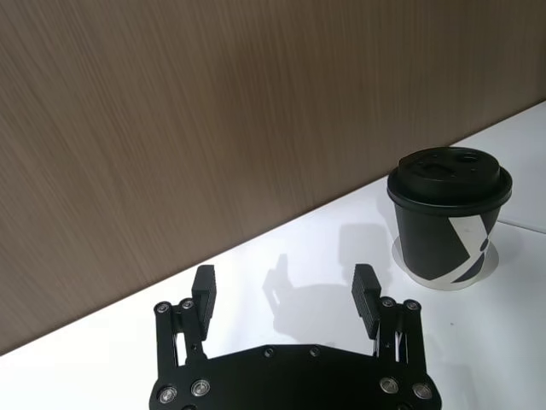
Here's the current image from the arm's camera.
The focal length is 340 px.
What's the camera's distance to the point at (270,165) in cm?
39.5
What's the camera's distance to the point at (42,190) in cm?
30.0
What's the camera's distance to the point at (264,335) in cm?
27.1
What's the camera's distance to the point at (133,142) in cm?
31.8
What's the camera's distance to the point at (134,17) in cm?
27.9
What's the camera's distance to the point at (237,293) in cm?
31.6
